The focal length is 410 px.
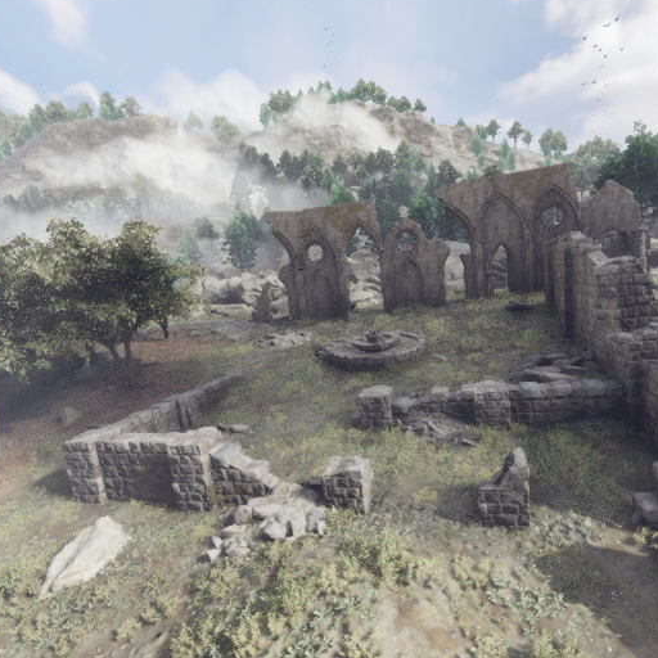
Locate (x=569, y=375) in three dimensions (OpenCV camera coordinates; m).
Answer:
(10.04, 1.97, 16.39)

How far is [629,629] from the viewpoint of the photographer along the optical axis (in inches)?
310

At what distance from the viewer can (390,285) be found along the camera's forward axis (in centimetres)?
3623

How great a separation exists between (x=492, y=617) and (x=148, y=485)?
39.2ft

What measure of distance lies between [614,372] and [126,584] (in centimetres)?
1866

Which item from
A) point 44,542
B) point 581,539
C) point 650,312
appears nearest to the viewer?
point 581,539

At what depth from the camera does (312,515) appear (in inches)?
470

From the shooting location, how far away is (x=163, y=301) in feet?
84.1

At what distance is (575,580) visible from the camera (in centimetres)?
909

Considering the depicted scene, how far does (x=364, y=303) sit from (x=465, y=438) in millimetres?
35236

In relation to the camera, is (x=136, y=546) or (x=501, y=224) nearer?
(x=136, y=546)

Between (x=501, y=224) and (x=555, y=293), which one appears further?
(x=501, y=224)

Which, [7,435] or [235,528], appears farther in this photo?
[7,435]

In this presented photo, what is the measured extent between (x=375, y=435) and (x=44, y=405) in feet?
68.3

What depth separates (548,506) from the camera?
11.4m

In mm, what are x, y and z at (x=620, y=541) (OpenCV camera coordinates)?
(7559, 5524, 9909)

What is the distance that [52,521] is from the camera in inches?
577

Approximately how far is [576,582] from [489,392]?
23.5 ft

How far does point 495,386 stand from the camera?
52.2ft

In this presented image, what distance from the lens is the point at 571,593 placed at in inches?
350

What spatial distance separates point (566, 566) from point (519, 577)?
120cm

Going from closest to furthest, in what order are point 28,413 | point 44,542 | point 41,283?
point 44,542 < point 41,283 < point 28,413

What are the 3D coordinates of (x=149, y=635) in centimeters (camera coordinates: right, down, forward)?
(-417, 719, 953)
